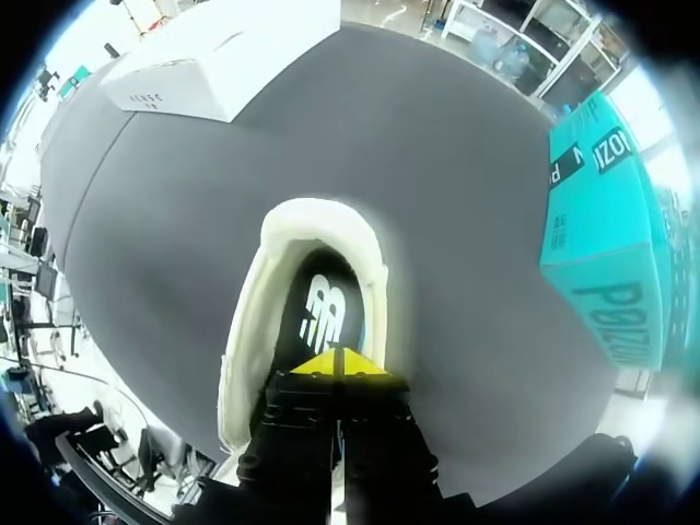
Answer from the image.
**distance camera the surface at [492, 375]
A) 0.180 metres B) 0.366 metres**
A)

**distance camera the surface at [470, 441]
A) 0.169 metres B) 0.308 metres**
A)

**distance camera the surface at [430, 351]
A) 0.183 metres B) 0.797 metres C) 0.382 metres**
A)

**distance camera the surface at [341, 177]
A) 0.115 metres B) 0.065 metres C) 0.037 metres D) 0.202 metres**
D)

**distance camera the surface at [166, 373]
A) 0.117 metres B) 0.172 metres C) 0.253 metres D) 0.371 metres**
B)

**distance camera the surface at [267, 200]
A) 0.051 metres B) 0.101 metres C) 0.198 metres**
C)

